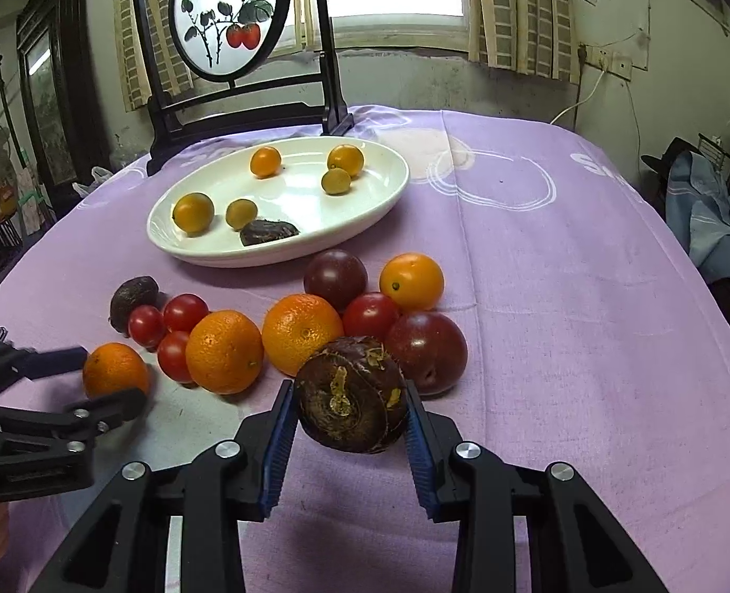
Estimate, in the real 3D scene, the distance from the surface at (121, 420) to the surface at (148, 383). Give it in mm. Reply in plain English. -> The surface at (121, 420) and the surface at (148, 383) are 36 millimetres apart.
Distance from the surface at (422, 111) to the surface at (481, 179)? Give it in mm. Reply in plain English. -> The distance separating the surface at (481, 179) and the surface at (422, 111) is roughly 268 millimetres.
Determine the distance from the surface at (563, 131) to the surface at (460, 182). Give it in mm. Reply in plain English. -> Going straight from the surface at (563, 131) to the surface at (460, 182) covers 348 millimetres.
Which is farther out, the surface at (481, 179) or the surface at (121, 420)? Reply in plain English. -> Between the surface at (121, 420) and the surface at (481, 179), the one that lies farther from the camera is the surface at (481, 179).
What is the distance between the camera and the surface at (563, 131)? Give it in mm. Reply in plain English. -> From the look of it, the surface at (563, 131) is 449 millimetres from the camera.
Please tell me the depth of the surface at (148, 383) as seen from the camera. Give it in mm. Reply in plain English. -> The surface at (148, 383) sits 155 millimetres from the camera.
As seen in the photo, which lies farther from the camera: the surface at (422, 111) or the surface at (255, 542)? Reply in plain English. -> Checking the surface at (422, 111) against the surface at (255, 542), the farther from the camera turns out to be the surface at (422, 111).
